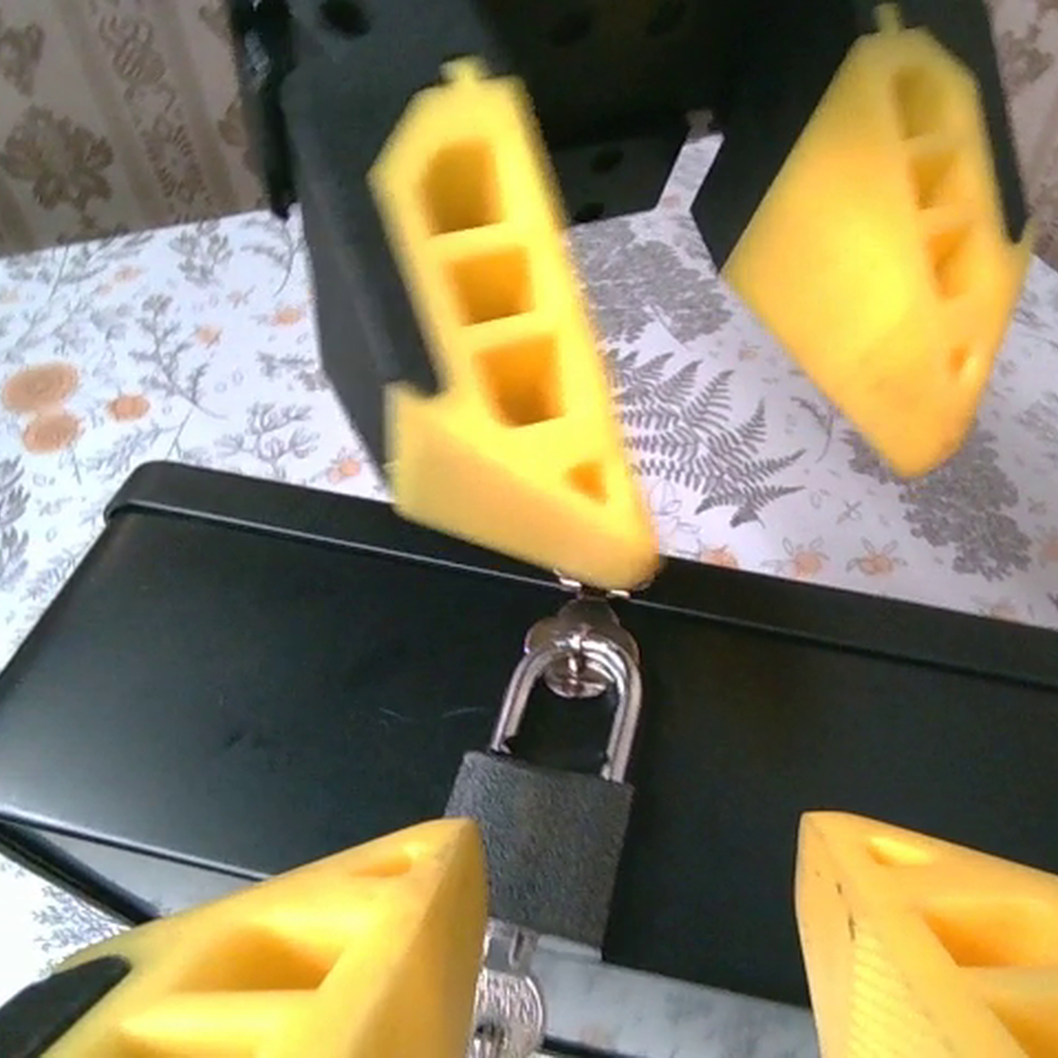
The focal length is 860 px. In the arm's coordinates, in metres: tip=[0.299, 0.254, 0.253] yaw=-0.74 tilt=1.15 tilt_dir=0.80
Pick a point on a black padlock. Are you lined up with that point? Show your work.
Black padlock: pixel (549, 847)
Spot straight below the gripper: (613, 995)
Error right in the image ≈ -0.010 m
Error up in the image ≈ 0.020 m
Image right, in the arm's axes = (cos(yaw), sin(yaw)) = (cos(-0.74), sin(-0.74)) = (0.738, -0.674)
Image up, in the arm's axes = (-sin(yaw), cos(yaw)) = (0.674, 0.738)
Move = error right × image right + error up × image up = -0.010 × (0.738, -0.674) + 0.020 × (0.674, 0.738) = (0.006, 0.022) m
New position = tip + move = (0.299, 0.254) + (0.006, 0.022) = (0.305, 0.276) m
Length of the move = √(0.006² + 0.022²) = 0.023 m
Lined up (within 0.02 m)? 0.023 ≥ 0.02, so no
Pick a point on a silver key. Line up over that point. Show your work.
Silver key: pixel (499, 1019)
Spot straight below the gripper: (613, 995)
Error right in the image ≈ -0.019 m
Error up in the image ≈ -0.003 m
Image right, in the arm's axes = (cos(yaw), sin(yaw)) = (cos(-0.74), sin(-0.74)) = (0.738, -0.674)
Image up, in the arm's axes = (-sin(yaw), cos(yaw)) = (0.674, 0.738)
Move = error right × image right + error up × image up = -0.019 × (0.738, -0.674) + (-0.003) × (0.674, 0.738) = (-0.016, 0.011) m
New position = tip + move = (0.299, 0.254) + (-0.016, 0.011) = (0.283, 0.265) m
Length of the move = √((-0.016)² + 0.011²) = 0.019 m
Lined up already (within 0.02 m)? 0.019 < 0.02, so yes
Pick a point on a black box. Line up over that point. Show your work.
Black box: pixel (250, 686)
Spot straight below the gripper: (613, 995)
Error right in the image ≈ -0.073 m
Error up in the image ≈ 0.056 m
Image right, in the arm's axes = (cos(yaw), sin(yaw)) = (cos(-0.74), sin(-0.74)) = (0.738, -0.674)
Image up, in the arm's axes = (-sin(yaw), cos(yaw)) = (0.674, 0.738)
Move = error right × image right + error up × image up = -0.073 × (0.738, -0.674) + 0.056 × (0.674, 0.738) = (-0.016, 0.091) m
New position = tip + move = (0.299, 0.254) + (-0.016, 0.091) = (0.283, 0.345) m
Length of the move = √((-0.016)² + 0.091²) = 0.092 m
Lined up already (within 0.02 m)? 0.092 ≥ 0.02, so no
